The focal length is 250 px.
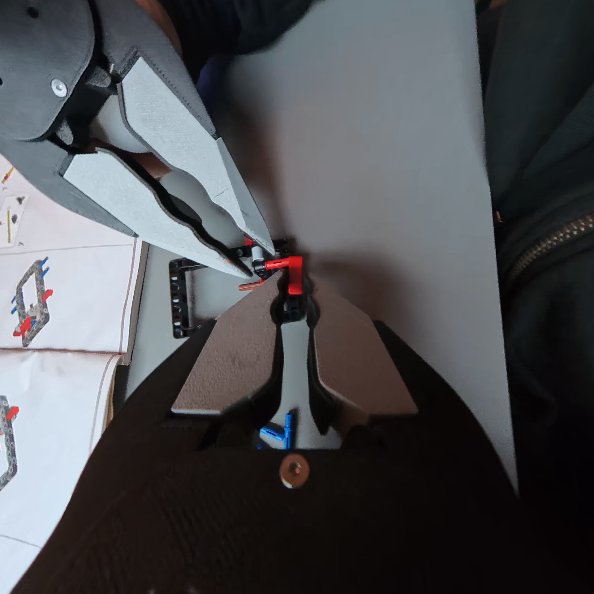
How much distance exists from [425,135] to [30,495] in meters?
0.37

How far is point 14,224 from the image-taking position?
22.9cm

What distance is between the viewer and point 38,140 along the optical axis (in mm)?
112

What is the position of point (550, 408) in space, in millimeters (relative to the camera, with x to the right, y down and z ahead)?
(131, 58, 128)

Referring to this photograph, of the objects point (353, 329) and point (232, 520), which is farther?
point (353, 329)

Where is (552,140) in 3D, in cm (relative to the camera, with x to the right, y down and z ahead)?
(11.7, -7.2, 11.4)

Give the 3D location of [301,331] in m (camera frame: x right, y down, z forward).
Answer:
(0.003, 0.023, 0.164)

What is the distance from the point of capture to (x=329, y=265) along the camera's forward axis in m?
0.17

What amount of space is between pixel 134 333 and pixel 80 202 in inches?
3.89

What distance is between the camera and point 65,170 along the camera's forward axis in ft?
0.39

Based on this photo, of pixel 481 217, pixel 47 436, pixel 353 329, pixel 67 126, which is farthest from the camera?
pixel 47 436

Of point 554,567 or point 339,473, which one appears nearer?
point 339,473

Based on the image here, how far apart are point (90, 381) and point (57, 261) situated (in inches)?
4.46

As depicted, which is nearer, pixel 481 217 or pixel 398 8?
pixel 481 217

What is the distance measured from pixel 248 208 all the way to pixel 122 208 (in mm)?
63

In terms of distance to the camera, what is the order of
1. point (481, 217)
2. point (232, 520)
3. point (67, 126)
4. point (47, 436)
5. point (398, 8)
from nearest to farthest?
1. point (232, 520)
2. point (67, 126)
3. point (481, 217)
4. point (47, 436)
5. point (398, 8)

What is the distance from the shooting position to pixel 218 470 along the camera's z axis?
50mm

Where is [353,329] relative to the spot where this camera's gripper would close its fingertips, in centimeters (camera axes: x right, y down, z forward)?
(2.1, 2.7, -6.1)

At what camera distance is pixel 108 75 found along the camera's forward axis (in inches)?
4.18

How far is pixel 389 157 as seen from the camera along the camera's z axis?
0.578ft

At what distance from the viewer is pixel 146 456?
5.6 centimetres

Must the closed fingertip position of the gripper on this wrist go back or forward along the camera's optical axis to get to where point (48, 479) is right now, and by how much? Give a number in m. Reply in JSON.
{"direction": "forward", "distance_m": 0.020}

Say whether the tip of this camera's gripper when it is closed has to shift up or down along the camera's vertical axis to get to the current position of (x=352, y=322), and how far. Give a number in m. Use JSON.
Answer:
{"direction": "down", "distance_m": 0.025}

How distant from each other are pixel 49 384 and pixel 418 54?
0.37 m

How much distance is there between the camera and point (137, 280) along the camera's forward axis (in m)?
0.19

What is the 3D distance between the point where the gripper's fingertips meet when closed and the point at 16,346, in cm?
23.8
